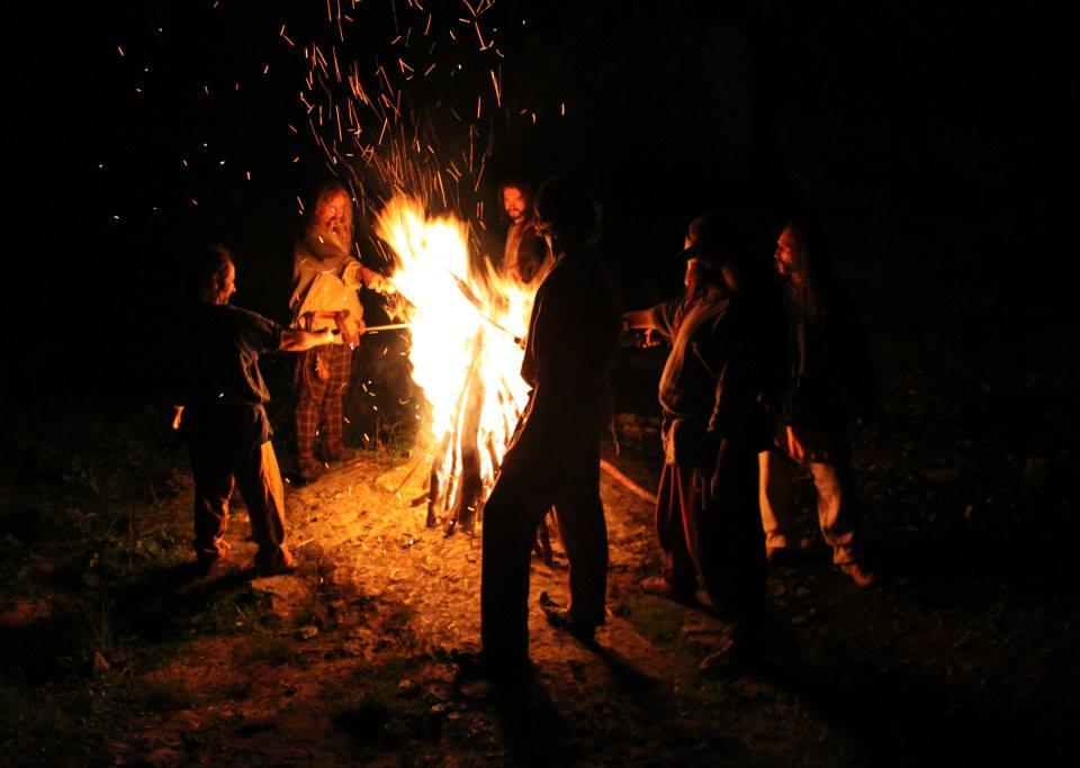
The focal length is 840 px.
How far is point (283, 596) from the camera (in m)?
5.289
